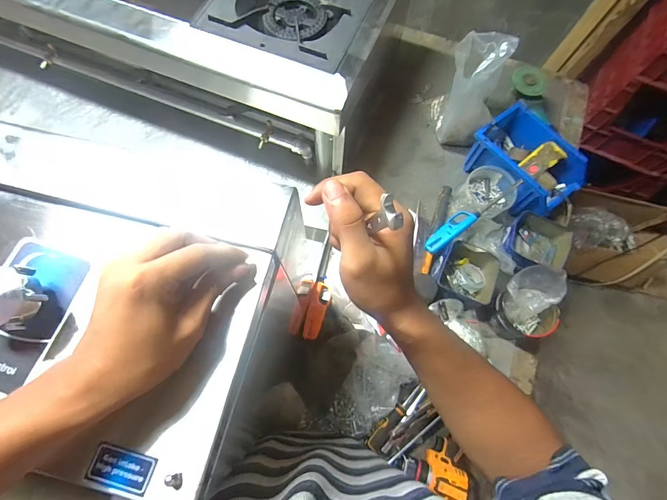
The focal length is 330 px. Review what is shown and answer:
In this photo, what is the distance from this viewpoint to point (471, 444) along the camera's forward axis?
31.3cm

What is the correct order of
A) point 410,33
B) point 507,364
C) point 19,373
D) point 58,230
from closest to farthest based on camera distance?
point 19,373 → point 58,230 → point 507,364 → point 410,33

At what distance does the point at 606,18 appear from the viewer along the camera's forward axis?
1.34 meters

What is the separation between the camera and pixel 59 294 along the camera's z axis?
27.8 centimetres

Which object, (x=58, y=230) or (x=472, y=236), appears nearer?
(x=58, y=230)

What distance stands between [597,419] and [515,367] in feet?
3.81

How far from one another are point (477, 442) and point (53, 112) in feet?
4.16

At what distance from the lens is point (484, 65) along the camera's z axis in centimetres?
73.5

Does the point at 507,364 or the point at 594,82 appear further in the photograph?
the point at 594,82

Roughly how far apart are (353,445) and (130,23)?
0.88m

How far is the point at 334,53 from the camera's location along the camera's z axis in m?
0.62

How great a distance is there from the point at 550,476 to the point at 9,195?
537 millimetres

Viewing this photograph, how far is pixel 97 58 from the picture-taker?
0.88 meters

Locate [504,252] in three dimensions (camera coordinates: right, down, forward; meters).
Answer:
(0.383, 0.005, 0.731)

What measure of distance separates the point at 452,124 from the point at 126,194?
763 mm

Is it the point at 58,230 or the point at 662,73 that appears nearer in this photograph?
the point at 58,230

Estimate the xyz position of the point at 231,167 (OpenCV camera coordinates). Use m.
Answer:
(-0.268, -0.217, 0.859)

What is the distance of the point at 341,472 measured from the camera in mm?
412

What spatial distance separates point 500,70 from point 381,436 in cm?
86.7

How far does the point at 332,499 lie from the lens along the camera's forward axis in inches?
13.31

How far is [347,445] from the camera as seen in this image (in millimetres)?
547

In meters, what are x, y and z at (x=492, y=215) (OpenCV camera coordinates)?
(0.389, -0.085, 0.796)

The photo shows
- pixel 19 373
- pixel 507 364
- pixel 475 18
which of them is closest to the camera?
pixel 19 373
